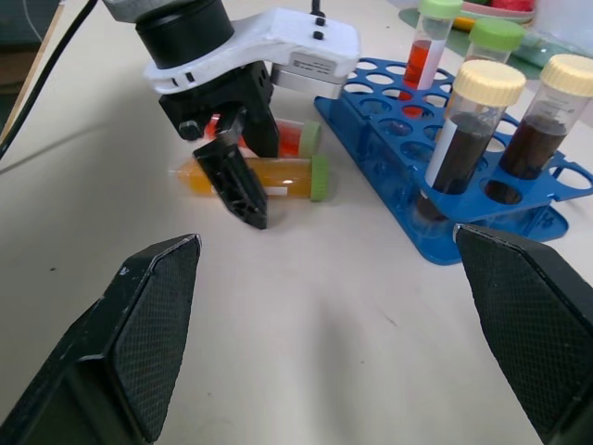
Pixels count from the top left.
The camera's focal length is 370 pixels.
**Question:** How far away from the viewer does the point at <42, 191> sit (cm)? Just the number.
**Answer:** 25.6

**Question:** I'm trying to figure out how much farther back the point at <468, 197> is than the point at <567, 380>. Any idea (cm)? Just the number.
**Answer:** 16.9

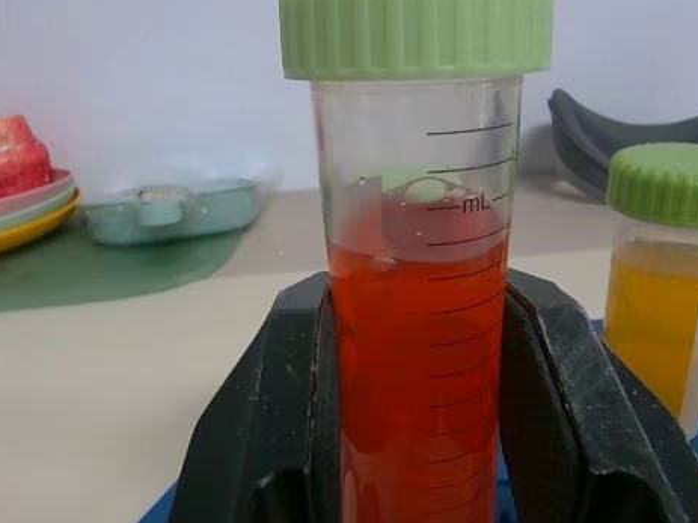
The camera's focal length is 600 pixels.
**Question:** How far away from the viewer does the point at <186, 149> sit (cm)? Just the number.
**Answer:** 55.6

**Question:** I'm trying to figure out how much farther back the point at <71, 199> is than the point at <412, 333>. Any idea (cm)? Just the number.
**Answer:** 41.8

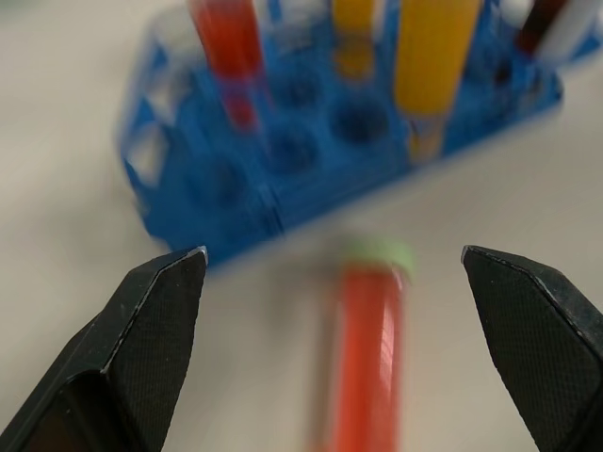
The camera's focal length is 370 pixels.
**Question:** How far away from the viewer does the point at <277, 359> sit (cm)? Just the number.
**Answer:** 16.1

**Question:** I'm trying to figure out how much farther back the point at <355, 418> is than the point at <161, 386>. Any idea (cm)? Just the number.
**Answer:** 7.4

